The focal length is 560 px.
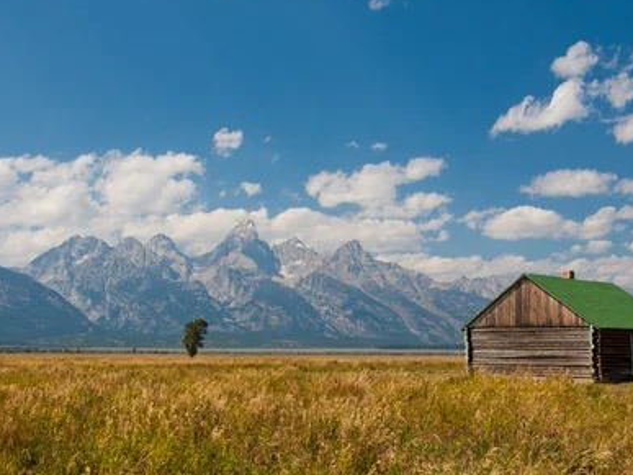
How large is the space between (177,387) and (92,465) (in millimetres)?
6161

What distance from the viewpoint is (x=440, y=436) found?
7.91m

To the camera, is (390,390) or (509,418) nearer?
(509,418)

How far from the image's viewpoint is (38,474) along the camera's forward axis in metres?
5.98

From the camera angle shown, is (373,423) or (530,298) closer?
(373,423)

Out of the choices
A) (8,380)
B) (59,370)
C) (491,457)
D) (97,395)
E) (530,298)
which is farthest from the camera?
(530,298)

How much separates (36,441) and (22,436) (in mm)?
191

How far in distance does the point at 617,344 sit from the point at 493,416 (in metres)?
31.2

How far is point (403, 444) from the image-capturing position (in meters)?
7.09

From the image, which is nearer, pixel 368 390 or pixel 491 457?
pixel 491 457

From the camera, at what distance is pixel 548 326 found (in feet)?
116

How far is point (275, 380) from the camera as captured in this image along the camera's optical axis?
15.0 metres

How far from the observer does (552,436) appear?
779 cm

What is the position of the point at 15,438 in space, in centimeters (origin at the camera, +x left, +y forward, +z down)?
(371, 715, 250)

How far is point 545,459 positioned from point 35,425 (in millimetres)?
6605

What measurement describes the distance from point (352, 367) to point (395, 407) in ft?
131

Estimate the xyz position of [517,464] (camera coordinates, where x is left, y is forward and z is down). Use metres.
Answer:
(-2.07, 5.54, 2.33)

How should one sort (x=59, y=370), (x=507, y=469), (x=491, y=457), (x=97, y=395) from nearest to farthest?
1. (x=507, y=469)
2. (x=491, y=457)
3. (x=97, y=395)
4. (x=59, y=370)

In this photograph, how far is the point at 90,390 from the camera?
11.6m

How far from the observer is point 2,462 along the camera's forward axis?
20.2 ft

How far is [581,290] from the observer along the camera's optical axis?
3877cm

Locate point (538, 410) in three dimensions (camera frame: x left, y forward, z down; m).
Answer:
(-3.68, 8.92, 2.86)

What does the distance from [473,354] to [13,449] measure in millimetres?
35917
